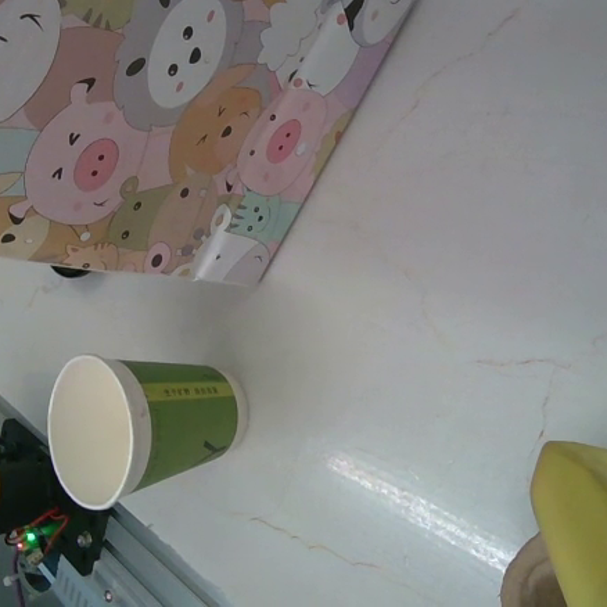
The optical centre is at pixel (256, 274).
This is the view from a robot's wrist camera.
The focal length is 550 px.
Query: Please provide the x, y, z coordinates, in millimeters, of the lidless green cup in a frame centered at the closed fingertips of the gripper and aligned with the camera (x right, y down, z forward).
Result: (-68, 47, 196)
